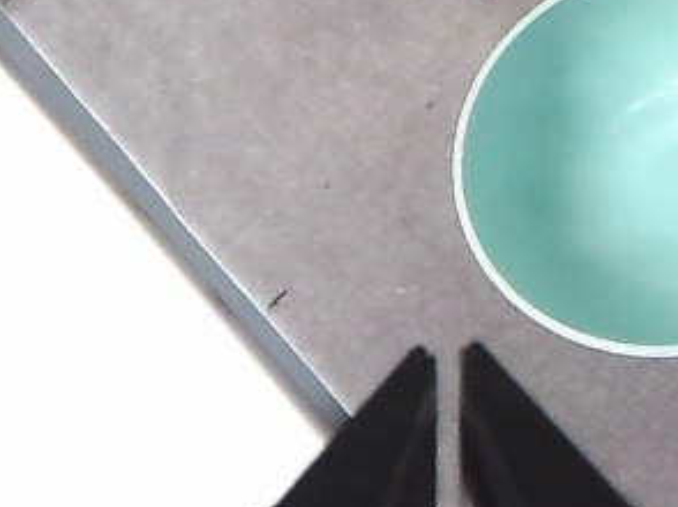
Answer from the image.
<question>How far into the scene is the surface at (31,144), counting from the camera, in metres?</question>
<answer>~0.467 metres</answer>
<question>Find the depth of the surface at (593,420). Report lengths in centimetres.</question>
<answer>~32.9 centimetres</answer>
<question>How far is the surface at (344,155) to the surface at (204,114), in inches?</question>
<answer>~2.8 inches</answer>
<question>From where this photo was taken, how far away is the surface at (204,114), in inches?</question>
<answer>~16.9 inches</answer>
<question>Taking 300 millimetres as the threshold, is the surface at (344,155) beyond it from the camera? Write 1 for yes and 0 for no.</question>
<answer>1</answer>
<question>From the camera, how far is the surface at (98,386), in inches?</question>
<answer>~16.3 inches</answer>
